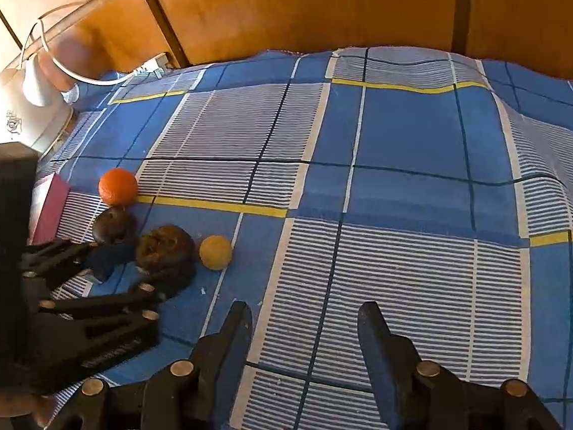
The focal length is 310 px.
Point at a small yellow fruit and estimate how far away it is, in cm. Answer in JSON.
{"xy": [214, 251], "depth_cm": 20.6}
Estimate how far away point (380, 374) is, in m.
0.083
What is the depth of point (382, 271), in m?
0.195
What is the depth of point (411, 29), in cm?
29.8
